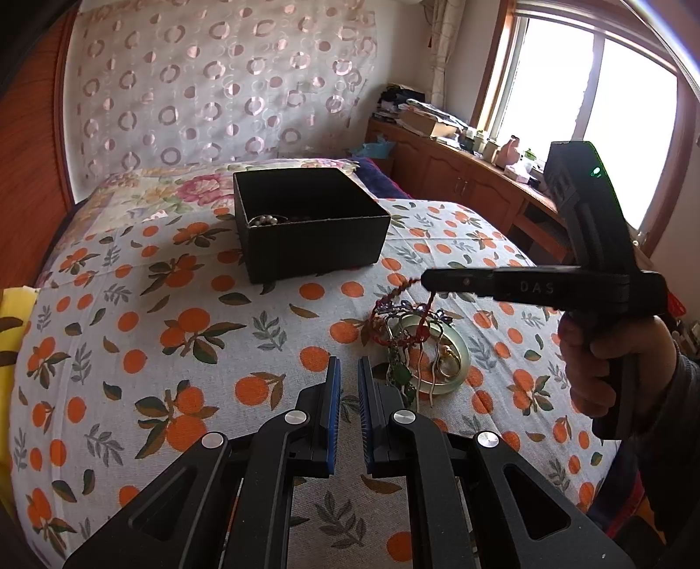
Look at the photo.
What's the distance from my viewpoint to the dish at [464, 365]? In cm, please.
19.7 centimeters
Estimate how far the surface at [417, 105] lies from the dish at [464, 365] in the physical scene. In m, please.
1.926 meters
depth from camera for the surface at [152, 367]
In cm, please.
14.6 centimeters
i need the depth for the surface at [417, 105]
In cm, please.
147.7 centimeters
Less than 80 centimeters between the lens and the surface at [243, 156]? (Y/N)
N
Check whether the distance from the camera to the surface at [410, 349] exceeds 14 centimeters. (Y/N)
Y
